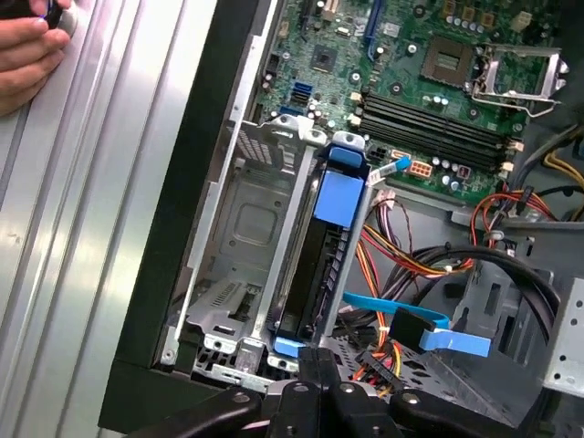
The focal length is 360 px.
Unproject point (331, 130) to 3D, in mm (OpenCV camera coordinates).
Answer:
(36, -86, 331)

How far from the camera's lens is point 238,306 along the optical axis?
0.835 ft

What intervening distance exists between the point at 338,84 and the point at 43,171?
295 mm

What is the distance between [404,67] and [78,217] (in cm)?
34.3

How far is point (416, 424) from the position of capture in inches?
4.03

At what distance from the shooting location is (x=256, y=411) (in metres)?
0.102

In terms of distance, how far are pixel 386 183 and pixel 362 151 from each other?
0.163m

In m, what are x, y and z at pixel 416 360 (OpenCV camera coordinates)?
(0.111, 0.122, 0.319)

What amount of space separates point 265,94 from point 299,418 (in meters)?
0.294

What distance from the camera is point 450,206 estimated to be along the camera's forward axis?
346mm

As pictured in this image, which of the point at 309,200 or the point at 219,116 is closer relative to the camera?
the point at 219,116

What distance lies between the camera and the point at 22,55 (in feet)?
1.011

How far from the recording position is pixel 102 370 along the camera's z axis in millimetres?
354

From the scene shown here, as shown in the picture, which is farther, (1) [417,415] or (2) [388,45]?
(2) [388,45]

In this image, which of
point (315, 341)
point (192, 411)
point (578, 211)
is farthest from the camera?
point (578, 211)

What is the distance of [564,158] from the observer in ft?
1.128

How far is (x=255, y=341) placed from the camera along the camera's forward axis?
19.5 centimetres
